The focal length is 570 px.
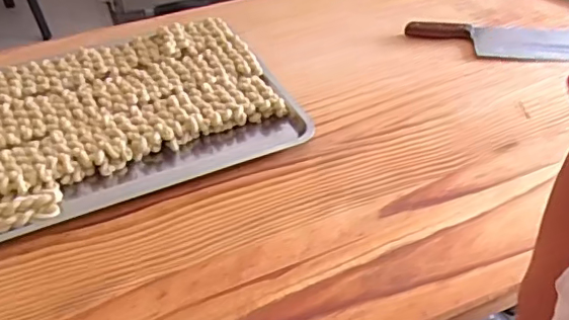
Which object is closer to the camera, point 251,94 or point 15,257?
point 15,257

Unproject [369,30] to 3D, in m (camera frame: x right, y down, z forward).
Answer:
(0.159, -0.242, 1.094)

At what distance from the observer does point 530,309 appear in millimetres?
490

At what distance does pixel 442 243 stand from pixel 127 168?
1.452ft

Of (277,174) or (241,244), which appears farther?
(277,174)

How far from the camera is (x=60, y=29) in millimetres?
1956

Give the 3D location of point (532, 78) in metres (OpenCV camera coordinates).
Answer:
(0.407, -0.133, 0.958)

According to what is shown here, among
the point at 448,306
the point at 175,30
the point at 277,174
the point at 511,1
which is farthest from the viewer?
the point at 511,1

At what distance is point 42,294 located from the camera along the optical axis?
659mm

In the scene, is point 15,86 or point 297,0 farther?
point 297,0

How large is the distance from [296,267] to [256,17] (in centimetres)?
55.3

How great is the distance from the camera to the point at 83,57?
0.922 metres

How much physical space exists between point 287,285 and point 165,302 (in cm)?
14.4

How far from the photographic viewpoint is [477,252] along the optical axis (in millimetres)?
700

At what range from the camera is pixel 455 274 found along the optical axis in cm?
68.0

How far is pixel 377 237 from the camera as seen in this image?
2.378ft

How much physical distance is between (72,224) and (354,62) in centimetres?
54.3

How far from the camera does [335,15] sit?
1.075 metres

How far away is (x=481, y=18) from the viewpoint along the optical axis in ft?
3.470

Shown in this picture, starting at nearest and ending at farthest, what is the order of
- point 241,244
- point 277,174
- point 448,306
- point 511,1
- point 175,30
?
point 448,306 → point 241,244 → point 277,174 → point 175,30 → point 511,1

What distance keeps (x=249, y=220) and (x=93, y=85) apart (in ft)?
1.133

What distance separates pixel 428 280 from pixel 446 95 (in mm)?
367

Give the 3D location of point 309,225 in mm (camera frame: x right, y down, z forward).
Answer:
(32, 85, 744)
